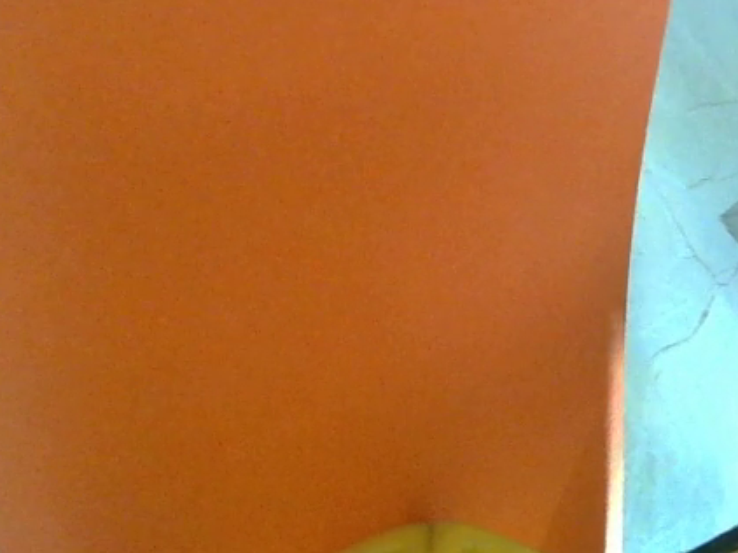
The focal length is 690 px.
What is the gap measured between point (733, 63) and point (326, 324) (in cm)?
13.7

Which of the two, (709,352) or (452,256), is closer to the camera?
(452,256)

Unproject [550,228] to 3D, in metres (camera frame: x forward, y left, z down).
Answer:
(0.096, -0.026, -0.007)

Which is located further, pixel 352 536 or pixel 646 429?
pixel 646 429

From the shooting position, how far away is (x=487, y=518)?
0.095 m

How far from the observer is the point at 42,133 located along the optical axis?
0.073 meters

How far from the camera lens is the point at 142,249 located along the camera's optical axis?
0.073 m

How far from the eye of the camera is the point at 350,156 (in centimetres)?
8.0

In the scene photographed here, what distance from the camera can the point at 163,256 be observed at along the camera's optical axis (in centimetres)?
7.4

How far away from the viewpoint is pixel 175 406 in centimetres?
7.5

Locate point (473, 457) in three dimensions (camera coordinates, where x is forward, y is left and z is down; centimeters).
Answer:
(9.2, -1.4, 2.5)

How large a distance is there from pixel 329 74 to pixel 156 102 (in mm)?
19

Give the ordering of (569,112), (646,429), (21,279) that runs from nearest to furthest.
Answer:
(21,279) < (569,112) < (646,429)

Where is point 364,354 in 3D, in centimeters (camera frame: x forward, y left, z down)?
(8.3, 0.0, 0.9)

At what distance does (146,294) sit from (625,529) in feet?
0.381

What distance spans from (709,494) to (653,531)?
0.026 m

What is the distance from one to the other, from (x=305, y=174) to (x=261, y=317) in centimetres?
1.7

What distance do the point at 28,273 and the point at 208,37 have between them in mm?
31

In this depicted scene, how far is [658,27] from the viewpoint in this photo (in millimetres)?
136

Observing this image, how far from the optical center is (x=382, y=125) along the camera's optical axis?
0.081 meters

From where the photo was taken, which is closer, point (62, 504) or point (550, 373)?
point (62, 504)

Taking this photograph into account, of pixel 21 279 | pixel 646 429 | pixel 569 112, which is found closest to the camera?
pixel 21 279

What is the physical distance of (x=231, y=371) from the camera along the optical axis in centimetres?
7.7
